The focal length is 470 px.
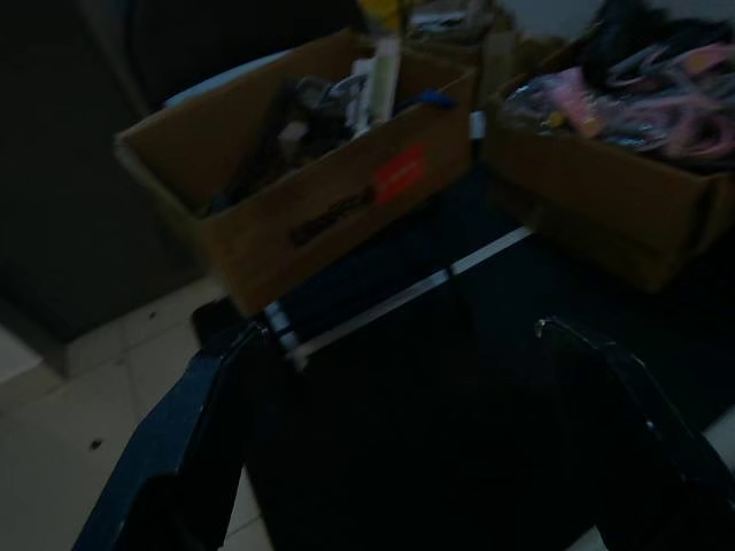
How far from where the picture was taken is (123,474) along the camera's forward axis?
65 mm

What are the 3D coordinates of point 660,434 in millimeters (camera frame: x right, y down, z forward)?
(42, 24, 69)

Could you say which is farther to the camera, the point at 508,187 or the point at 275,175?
the point at 508,187

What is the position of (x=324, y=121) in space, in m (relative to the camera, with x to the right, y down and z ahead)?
(-0.076, -0.237, 0.724)

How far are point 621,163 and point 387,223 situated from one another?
49.1 cm

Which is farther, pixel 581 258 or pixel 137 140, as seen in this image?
pixel 581 258

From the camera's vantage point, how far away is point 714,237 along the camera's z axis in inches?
35.57

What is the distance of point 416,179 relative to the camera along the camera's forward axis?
2.354 feet

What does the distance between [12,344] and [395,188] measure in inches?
38.85

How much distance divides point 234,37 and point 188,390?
2.895ft

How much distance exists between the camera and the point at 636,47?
1.016 metres

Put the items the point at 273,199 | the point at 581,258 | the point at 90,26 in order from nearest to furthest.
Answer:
the point at 273,199, the point at 90,26, the point at 581,258

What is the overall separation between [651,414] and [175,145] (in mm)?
819

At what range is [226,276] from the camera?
581 mm

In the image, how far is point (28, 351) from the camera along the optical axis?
1.091 metres

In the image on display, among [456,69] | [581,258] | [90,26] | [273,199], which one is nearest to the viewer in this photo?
[273,199]

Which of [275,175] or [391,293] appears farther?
[391,293]

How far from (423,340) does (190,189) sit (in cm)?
56.7

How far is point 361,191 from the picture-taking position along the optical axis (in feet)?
2.122

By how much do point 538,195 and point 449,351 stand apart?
0.423 metres

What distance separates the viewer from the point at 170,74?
799mm

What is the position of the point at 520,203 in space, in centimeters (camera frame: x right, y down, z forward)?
(36.8, -17.6, 116.9)

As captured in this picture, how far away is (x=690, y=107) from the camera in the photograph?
86.6 cm
